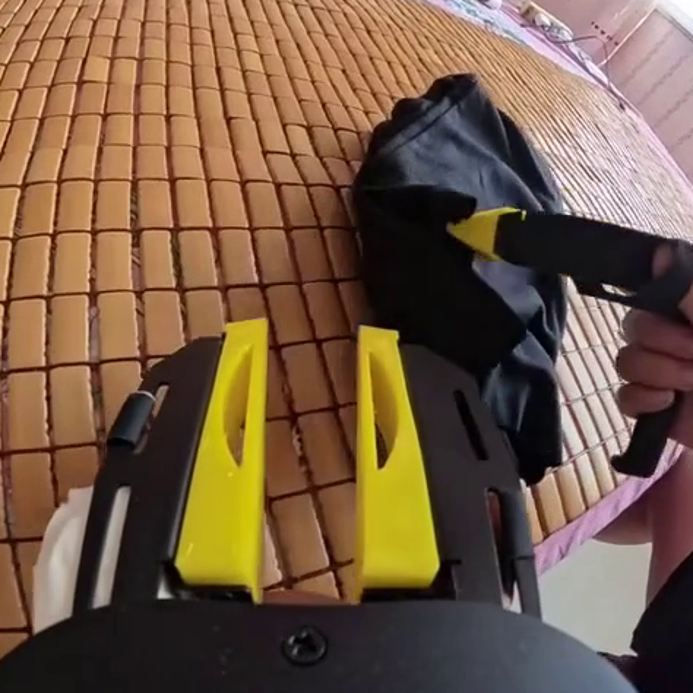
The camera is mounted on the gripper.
Question: Please tell me the depth of the bamboo mat near (53, 190) as seen from the camera.
Answer: 8.7 in.

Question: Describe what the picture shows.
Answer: A gripper with yellow fingers faces a crumpled dark cloth on a brown tiled mat, while a person's hand holds another yellow-tipped gripper against the cloth.

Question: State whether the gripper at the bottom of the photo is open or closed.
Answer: It is open.

Question: Let me know the depth of the surface at (282, 654).
Answer: 1.8 in.

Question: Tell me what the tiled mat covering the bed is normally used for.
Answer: It is normally laid on a bed to give a cool surface to sleep on.

Question: From this vantage point, how far off is the surface at (434, 677)?
Answer: 1.8 in.

Question: Of the surface at (246, 164) and the surface at (316, 532), is the latter farther from the camera?
Answer: Nope.

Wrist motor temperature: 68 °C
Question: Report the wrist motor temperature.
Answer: The wrist motor temperature is 68 °C.

